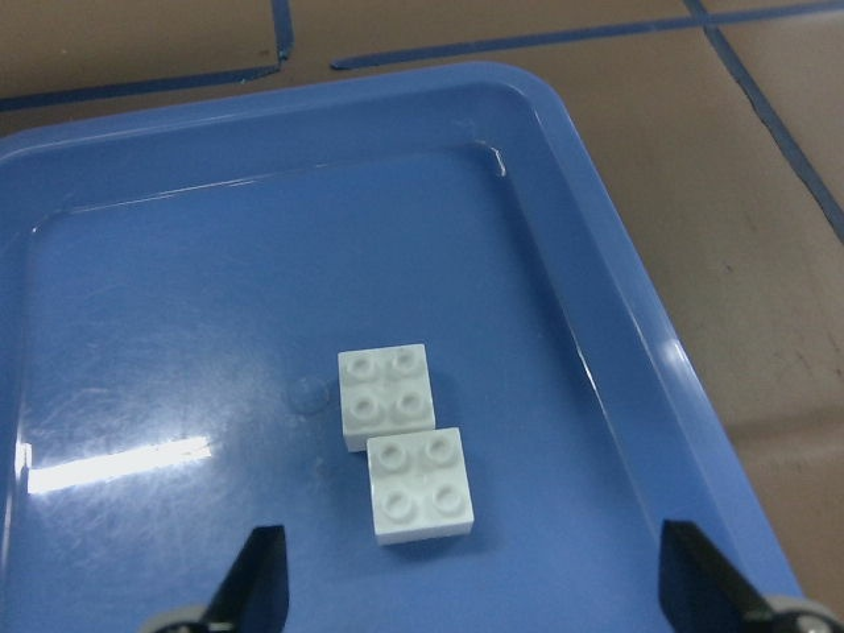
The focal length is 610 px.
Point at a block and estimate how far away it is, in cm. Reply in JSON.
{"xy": [417, 468], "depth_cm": 20.1}
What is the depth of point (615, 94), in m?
0.32
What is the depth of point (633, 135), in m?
0.31
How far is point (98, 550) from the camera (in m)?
0.20
